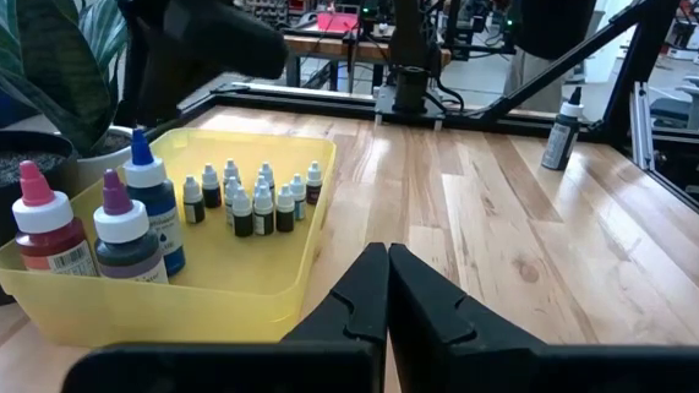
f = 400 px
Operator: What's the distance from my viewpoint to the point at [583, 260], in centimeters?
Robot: 38.1 centimeters
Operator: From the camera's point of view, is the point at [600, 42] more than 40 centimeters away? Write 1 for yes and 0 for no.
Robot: 1
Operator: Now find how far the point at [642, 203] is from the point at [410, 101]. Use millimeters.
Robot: 386 millimeters
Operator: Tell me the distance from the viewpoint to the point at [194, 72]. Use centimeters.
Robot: 26.5 centimeters
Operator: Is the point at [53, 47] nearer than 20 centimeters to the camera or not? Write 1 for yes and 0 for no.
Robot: 0
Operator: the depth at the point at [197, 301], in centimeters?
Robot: 22.1 centimeters
